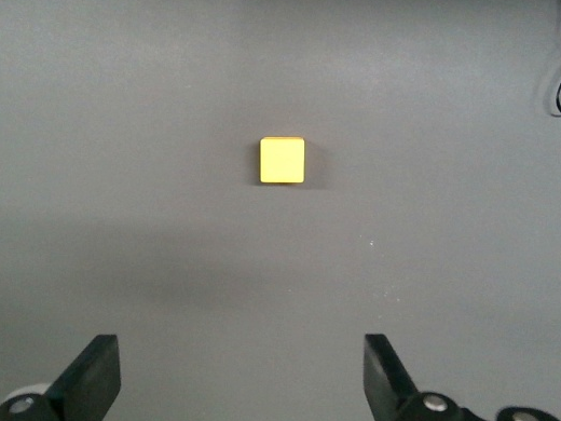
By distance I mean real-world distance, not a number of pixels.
[request] distance from pixel [543, 208] to pixel [505, 263]? No need to be exact. Reply in plain English.
[reply] Pixel [505, 263] lies at a distance from pixel [543, 208] of about 0.08m.
[request] Find the real distance, not the image one, between pixel [112, 194] and pixel [139, 225]. No need to be exact. Reply in plain English.
[reply] The Euclidean distance from pixel [112, 194] to pixel [139, 225] measures 0.05m.
[request] Depth reading at pixel [233, 285]? No need to be exact. Reply in plain English.
[reply] In this image, the depth of pixel [233, 285] is roughly 0.57m.
[request] How far off is pixel [112, 194] from whoever took this picture? No need to be exact. Reply in plain English.
[reply] Pixel [112, 194] sits 0.55m from the camera.
[request] Next, the distance between pixel [333, 222] and pixel [528, 184]. No need to be exact. Reply in plain English.
[reply] A straight line from pixel [333, 222] to pixel [528, 184] would be 0.25m long.
[request] What's the depth of pixel [505, 263] in this frame? No need to be exact. Reply in plain English.
[reply] Pixel [505, 263] sits 0.56m from the camera.
